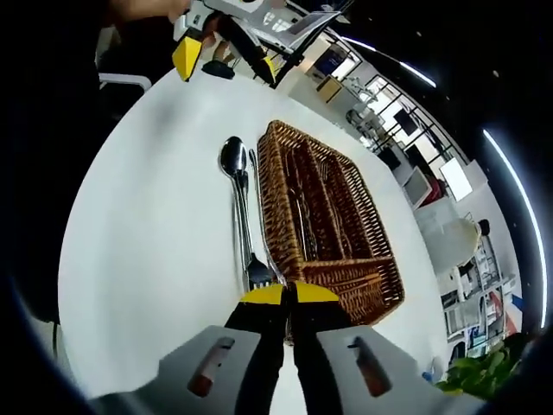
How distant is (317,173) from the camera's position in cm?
30.4

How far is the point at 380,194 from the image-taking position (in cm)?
60.8

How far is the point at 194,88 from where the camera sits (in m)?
0.31

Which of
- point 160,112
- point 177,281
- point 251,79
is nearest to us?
point 177,281

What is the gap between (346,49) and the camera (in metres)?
4.15

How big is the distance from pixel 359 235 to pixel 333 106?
4884mm

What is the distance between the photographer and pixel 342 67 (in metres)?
4.60

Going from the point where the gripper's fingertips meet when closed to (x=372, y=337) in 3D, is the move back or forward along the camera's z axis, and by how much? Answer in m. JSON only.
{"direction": "back", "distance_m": 0.080}

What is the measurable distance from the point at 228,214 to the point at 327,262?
0.13 meters

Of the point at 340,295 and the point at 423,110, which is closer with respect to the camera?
the point at 340,295

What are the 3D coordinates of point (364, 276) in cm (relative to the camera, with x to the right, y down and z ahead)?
(14.3, 13.7, 29.5)

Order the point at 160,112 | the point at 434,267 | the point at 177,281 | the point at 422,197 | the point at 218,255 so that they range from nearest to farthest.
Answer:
the point at 177,281
the point at 218,255
the point at 160,112
the point at 434,267
the point at 422,197

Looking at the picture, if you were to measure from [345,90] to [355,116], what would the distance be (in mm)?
944

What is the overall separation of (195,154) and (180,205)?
0.288ft

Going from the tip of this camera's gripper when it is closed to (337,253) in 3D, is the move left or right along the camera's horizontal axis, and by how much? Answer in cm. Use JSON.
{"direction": "right", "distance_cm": 5.8}

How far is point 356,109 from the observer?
451.5 cm

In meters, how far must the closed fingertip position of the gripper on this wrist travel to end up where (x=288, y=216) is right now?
0.09

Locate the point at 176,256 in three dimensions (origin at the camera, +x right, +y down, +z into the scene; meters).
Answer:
(-0.109, 0.054, 0.152)

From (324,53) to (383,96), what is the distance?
2332 millimetres

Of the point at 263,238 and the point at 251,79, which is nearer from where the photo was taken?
the point at 263,238

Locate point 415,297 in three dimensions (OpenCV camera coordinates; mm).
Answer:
(402, 301, 407)

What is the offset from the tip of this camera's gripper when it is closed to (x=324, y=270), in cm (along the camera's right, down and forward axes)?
(3.9, 3.5, 9.8)

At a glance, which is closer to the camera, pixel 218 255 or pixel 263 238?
pixel 218 255

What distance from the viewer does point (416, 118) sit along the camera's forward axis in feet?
13.07

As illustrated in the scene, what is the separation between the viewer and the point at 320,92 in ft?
14.23

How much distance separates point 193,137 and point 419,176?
2141 millimetres

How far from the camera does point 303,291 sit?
0.10 meters
